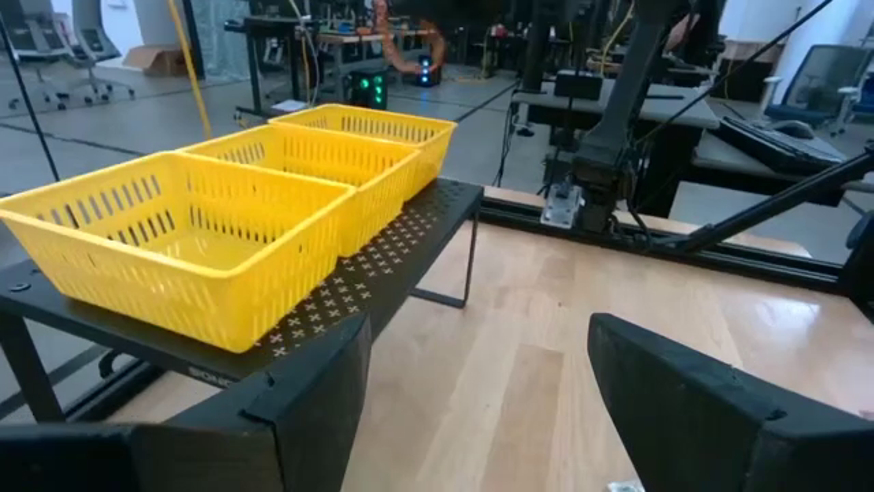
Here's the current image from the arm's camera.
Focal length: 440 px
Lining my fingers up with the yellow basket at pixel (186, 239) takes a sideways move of 19.2 cm left.
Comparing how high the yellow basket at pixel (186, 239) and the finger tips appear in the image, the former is higher.
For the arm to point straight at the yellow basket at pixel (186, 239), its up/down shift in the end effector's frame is 4.4 cm down.
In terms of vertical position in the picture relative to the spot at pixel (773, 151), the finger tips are further down.
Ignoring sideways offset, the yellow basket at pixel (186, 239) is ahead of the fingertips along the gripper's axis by 20.0 cm.
